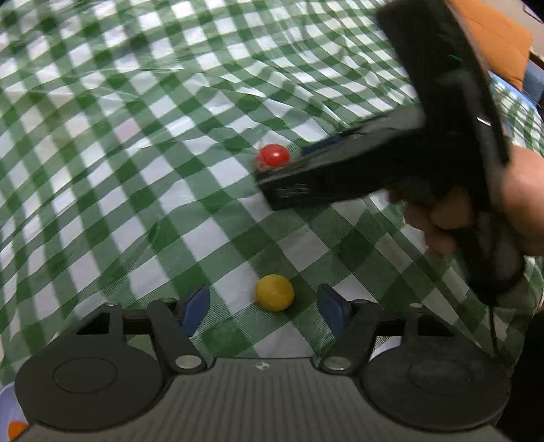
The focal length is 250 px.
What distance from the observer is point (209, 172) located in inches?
9.93

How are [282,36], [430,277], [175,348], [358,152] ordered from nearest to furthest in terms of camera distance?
1. [175,348]
2. [358,152]
3. [430,277]
4. [282,36]

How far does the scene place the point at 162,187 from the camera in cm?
24.4

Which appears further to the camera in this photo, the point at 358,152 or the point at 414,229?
the point at 414,229

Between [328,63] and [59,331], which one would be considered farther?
[328,63]

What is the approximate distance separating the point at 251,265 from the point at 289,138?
15.8 cm

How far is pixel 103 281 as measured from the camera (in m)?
0.191

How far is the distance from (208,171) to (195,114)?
0.119 metres

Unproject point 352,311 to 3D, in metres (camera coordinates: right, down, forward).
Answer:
(0.037, 0.036, 0.098)

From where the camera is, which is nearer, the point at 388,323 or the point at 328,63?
the point at 388,323

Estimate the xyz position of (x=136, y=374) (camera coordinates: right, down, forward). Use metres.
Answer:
(-0.032, 0.037, 0.049)

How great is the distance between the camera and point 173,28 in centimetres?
30.2

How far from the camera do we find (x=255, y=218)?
0.726 feet

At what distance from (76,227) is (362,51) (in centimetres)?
58.7

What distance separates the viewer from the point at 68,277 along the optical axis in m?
0.191

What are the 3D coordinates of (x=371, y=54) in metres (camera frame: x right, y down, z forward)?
(0.229, -0.366, 0.410)

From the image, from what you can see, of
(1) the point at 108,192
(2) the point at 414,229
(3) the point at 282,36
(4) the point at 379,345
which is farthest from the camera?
(3) the point at 282,36

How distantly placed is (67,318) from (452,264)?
35.1 centimetres

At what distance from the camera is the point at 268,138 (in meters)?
0.275

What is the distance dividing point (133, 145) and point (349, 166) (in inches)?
11.19

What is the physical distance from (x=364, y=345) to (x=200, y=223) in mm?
181

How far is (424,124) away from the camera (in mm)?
85

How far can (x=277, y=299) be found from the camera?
0.550 feet
